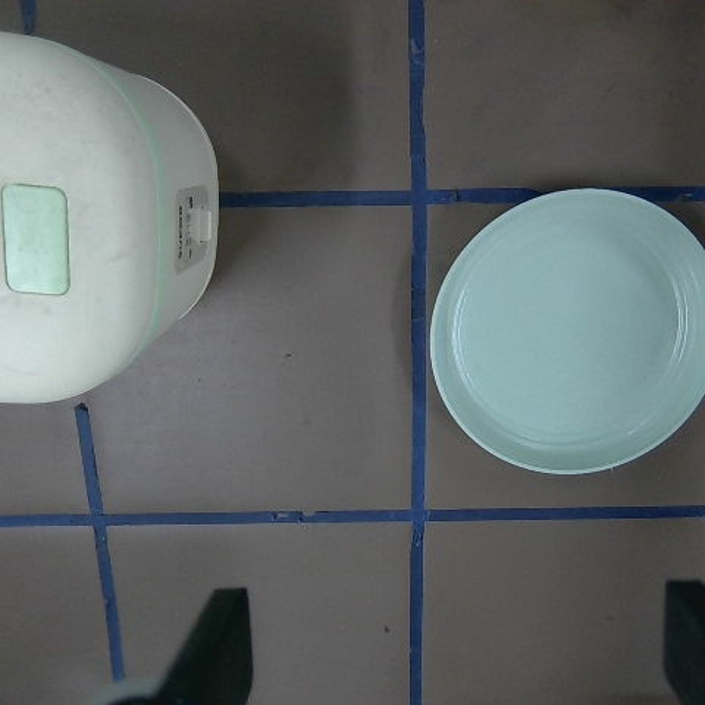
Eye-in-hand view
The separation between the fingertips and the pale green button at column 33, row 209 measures 233 mm.
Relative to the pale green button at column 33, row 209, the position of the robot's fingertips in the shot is lower.
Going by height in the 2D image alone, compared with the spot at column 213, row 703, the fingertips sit higher.
